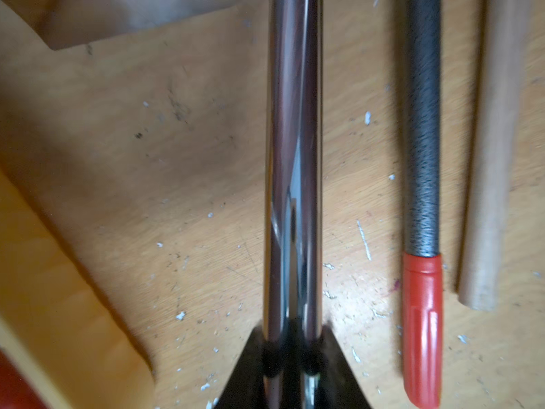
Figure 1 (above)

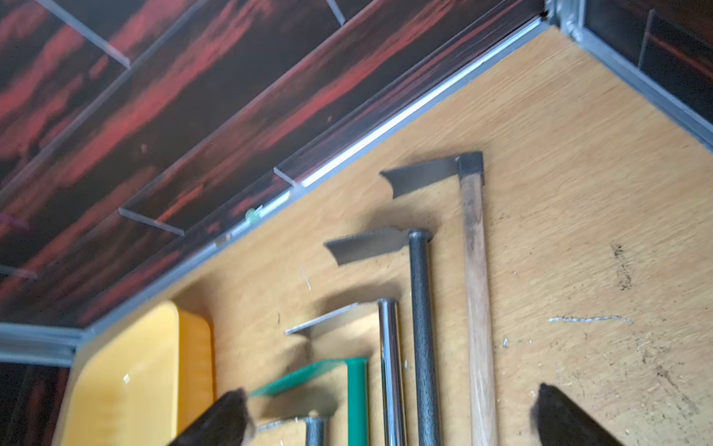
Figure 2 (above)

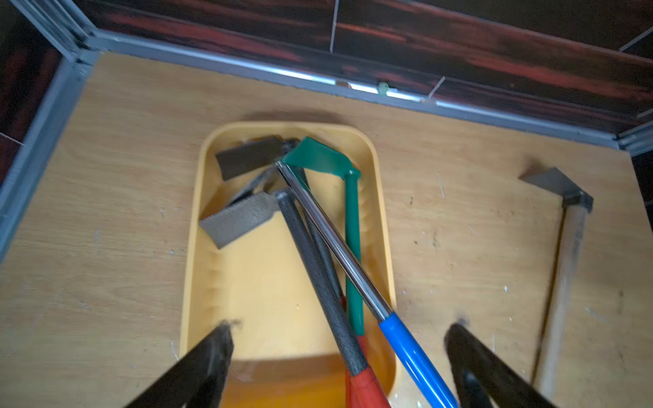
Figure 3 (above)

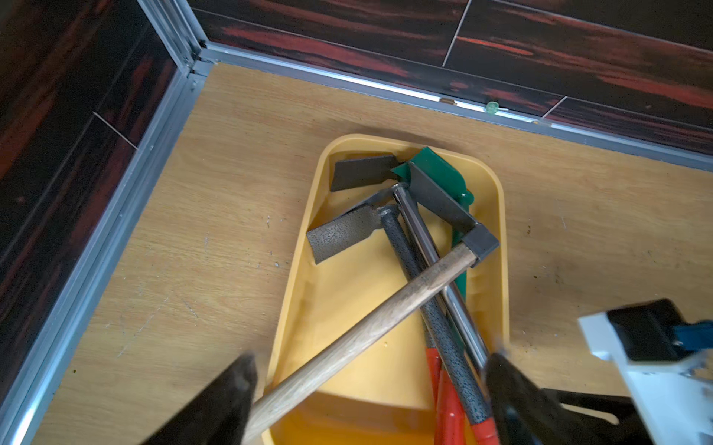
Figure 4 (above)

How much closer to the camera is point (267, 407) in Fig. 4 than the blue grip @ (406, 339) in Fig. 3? 52 millimetres
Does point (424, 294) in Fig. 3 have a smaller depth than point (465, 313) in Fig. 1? no
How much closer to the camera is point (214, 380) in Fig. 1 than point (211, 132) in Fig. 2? 274 millimetres
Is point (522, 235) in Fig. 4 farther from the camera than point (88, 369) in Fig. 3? yes
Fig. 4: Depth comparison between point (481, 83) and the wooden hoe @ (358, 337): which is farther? point (481, 83)
